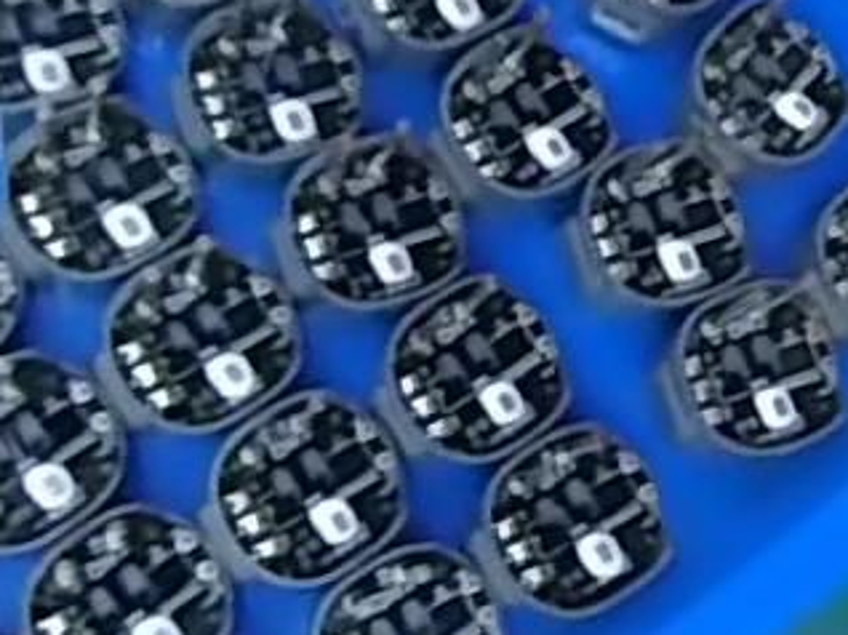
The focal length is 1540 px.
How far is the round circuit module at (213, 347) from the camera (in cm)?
22.2
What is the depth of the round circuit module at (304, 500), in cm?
22.1
